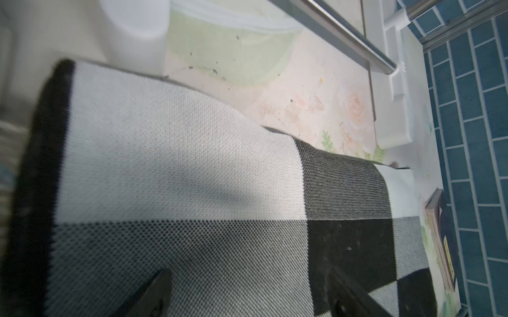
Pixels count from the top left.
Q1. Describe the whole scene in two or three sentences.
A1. A woven cloth with large black, white and grey checks takes up much of the view, seen from close up and at a tilt. Behind it is a pale surface with faint pink flowers and green leaves, and a shiny metal bar joined to a white fitting. Blue rectangular tiles with light grout lines run down the right side.

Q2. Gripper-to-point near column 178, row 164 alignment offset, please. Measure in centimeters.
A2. 4.2 cm left, 4.3 cm up

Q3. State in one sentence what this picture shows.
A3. A black, white and grey checked cloth is seen close up on a pale surface with a floral pattern, with a metal bar and blue tiles beyond it.

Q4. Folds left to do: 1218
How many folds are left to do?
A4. There are 1218 folds left to do.

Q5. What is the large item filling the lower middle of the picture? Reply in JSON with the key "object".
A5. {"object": "checked cloth"}

